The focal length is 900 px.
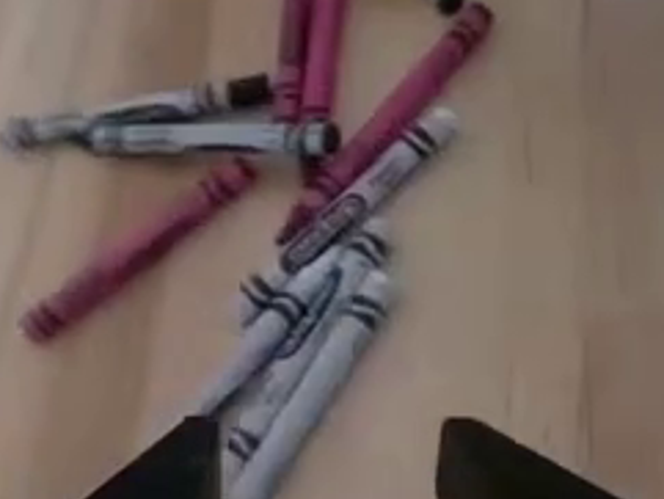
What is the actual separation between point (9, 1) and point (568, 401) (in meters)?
0.24

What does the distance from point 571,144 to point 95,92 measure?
151mm

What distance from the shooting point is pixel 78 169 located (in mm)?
277

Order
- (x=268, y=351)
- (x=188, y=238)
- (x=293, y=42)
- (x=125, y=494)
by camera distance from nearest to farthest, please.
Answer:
1. (x=125, y=494)
2. (x=268, y=351)
3. (x=188, y=238)
4. (x=293, y=42)

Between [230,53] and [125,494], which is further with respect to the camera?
[230,53]

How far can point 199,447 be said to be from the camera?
3.67 inches

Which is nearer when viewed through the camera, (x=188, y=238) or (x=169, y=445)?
(x=169, y=445)

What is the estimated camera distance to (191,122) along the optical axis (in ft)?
0.90

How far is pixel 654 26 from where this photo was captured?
10.18 inches

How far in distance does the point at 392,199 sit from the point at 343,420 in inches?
2.51

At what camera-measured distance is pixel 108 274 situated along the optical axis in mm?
247

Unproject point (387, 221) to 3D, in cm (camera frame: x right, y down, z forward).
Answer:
(1.4, -0.7, 24.0)

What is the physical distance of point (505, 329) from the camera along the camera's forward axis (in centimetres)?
22.3

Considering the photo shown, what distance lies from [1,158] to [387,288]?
0.14 metres

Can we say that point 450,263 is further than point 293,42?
No

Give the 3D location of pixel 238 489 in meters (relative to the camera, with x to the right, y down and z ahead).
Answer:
(-0.022, 0.057, 0.208)

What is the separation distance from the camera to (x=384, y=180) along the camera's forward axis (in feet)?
0.80

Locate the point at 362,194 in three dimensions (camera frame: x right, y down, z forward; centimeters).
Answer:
(0.8, -1.4, 24.2)

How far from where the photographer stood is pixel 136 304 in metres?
0.25

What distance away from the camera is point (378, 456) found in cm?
21.2

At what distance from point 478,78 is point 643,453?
0.12 metres

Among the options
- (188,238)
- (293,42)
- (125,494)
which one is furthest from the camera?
(293,42)
